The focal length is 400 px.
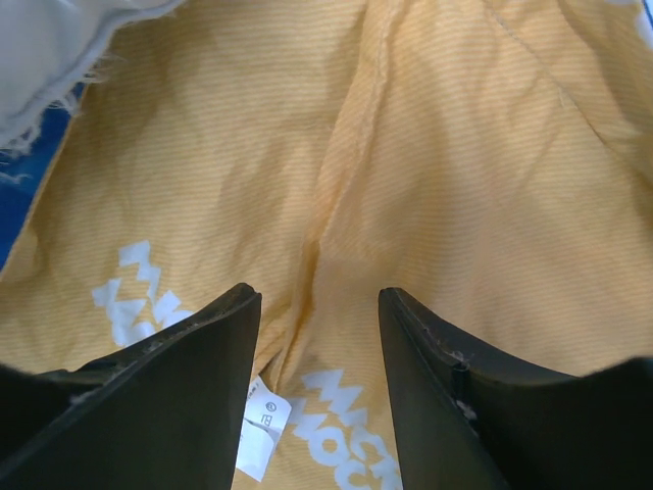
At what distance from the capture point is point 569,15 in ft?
0.472

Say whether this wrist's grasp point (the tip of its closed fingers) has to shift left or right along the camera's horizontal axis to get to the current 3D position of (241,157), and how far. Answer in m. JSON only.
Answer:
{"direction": "left", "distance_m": 0.033}

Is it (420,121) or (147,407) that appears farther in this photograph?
(420,121)

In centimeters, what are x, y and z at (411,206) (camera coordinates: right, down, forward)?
(3.8, -1.5, 17.5)

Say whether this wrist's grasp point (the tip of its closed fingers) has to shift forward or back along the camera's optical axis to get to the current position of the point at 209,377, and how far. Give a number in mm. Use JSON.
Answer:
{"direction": "back", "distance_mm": 62}

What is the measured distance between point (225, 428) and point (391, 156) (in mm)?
119

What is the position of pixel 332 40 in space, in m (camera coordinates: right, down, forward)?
(0.003, -0.078, 0.154)

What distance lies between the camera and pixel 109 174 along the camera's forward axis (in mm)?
179

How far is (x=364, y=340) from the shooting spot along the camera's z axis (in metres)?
0.196

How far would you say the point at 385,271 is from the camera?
0.185 m

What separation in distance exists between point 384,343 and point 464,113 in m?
0.097

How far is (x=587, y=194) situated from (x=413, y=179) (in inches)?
2.89

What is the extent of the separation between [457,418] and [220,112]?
145 mm

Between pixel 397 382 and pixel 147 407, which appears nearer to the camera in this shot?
pixel 147 407

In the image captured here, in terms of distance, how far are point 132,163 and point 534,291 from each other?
19.1 centimetres

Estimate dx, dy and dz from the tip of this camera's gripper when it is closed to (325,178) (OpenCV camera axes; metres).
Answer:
(0.003, -0.045, 0.018)

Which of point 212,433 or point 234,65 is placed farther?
point 234,65

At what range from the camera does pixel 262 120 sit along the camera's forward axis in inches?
6.56

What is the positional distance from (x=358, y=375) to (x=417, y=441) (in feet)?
0.361

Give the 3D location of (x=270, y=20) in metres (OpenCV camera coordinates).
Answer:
(-0.020, -0.084, 0.151)

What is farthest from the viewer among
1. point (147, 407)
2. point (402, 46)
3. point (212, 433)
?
point (402, 46)

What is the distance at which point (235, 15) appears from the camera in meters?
0.150

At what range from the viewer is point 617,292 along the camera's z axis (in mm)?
182

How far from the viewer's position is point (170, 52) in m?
0.158

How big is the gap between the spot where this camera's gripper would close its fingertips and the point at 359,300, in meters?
0.047

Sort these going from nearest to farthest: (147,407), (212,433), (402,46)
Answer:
(147,407) < (212,433) < (402,46)

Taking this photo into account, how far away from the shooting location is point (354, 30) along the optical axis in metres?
0.152
